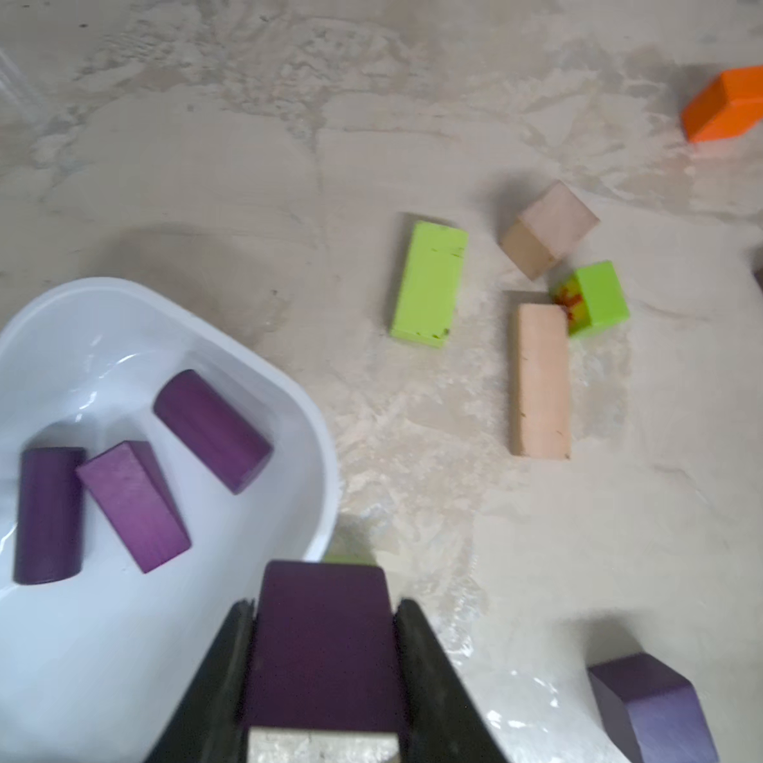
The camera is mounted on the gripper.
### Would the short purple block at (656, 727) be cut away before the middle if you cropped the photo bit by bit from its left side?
no

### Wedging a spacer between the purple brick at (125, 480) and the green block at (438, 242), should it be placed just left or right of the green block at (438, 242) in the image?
left

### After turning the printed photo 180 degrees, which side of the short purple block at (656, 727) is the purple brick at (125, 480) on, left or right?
right

